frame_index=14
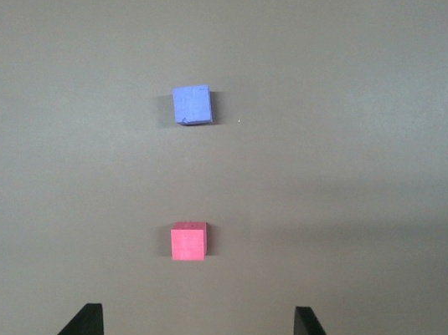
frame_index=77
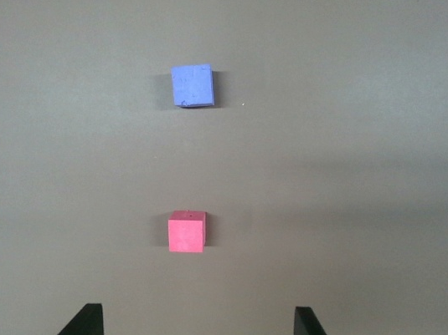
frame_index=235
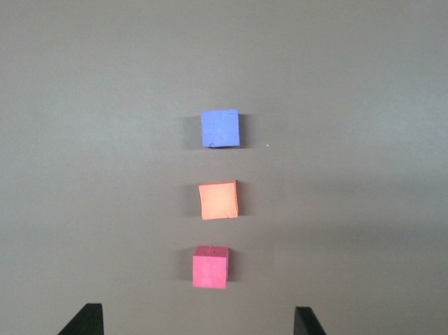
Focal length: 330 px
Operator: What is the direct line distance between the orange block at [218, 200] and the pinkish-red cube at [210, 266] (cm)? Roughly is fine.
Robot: 12
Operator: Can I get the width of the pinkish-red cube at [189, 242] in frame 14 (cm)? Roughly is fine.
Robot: 7
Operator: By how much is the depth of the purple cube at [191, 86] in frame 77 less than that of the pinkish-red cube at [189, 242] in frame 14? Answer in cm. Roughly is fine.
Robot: 9
